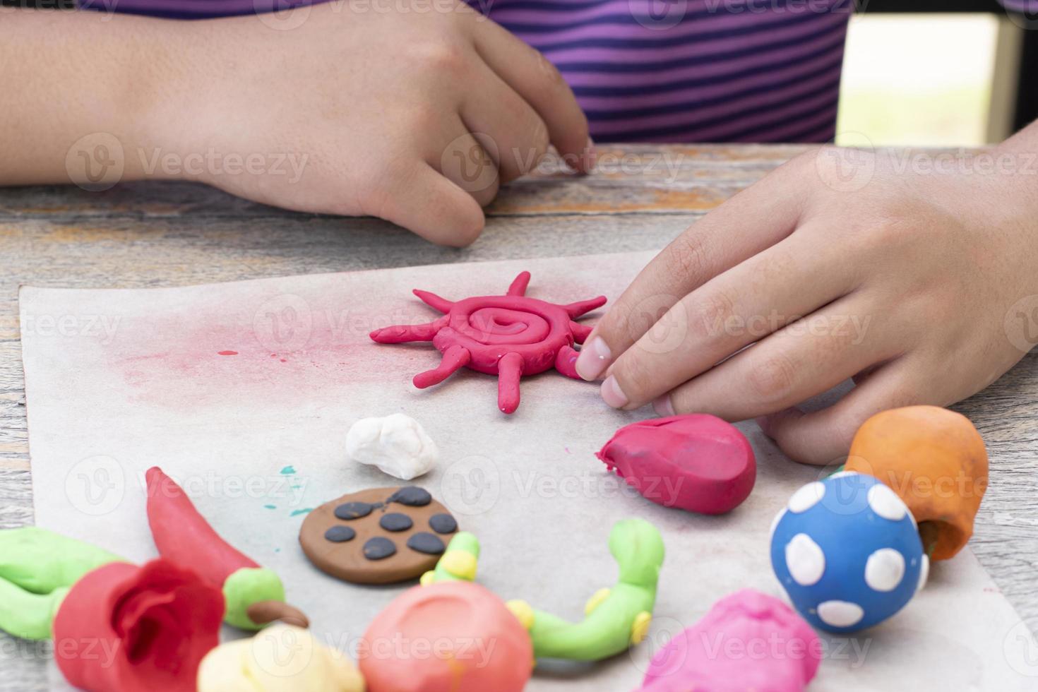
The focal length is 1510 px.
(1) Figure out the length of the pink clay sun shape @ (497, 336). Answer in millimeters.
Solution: 60 mm
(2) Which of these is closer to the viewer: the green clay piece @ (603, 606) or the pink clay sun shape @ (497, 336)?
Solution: The green clay piece
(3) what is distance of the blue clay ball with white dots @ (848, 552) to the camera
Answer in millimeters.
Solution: 304 mm
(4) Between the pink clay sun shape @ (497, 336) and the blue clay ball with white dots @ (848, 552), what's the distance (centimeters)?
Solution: 14.3 cm
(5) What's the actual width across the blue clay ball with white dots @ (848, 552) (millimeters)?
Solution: 31 mm
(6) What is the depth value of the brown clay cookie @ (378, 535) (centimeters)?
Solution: 33.1 cm
